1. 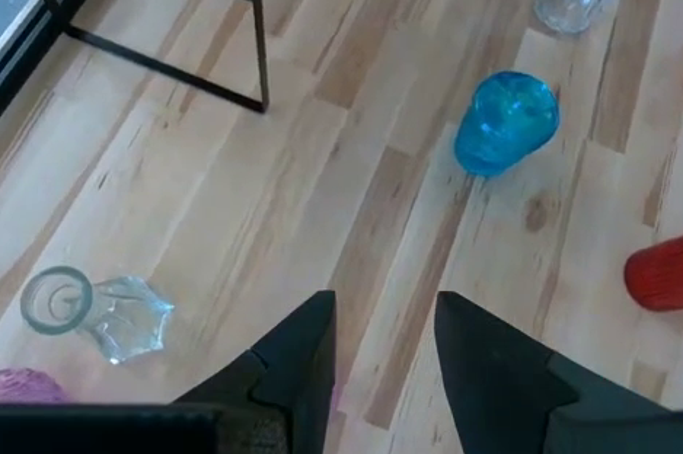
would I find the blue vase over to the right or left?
right
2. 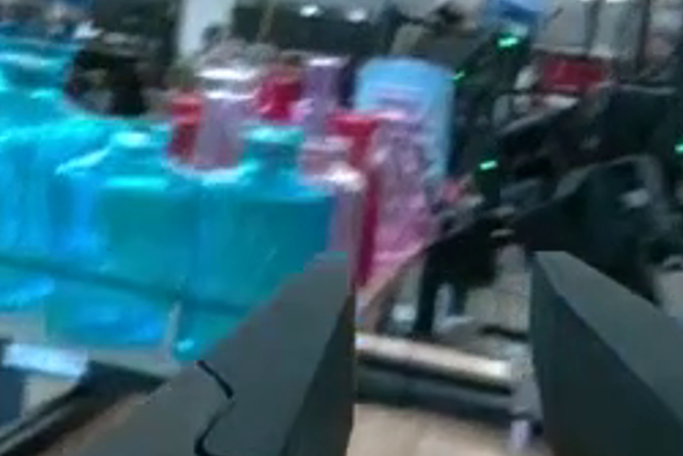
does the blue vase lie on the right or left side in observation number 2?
left
